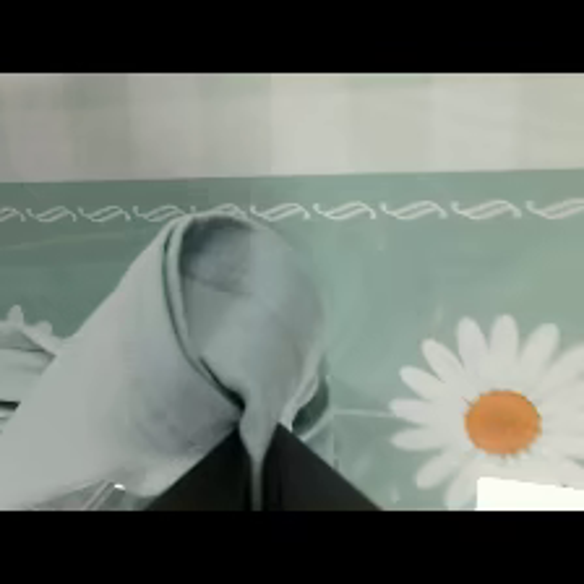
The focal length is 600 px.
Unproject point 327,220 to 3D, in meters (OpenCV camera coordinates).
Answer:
(0.040, -0.057, 0.321)

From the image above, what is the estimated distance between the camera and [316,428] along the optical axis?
1.169 ft

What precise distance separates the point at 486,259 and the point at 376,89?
10.2 cm

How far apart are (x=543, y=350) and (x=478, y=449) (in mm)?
67

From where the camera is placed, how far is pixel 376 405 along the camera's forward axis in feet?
1.130

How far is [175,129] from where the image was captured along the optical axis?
32.8 cm

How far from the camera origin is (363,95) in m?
0.300

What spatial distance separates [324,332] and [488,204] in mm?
108

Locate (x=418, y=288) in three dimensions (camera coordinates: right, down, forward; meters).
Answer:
(0.088, -0.020, 0.319)

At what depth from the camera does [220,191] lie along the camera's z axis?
33.2 cm

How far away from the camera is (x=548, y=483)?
0.330 meters

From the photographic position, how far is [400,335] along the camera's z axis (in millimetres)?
329

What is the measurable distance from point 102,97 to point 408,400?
24.1 centimetres

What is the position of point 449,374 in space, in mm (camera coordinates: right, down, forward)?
(108, 27, 328)

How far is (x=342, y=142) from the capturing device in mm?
309

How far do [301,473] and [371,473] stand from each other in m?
0.221

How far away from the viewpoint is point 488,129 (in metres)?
0.290

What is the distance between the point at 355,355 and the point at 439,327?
0.048 meters
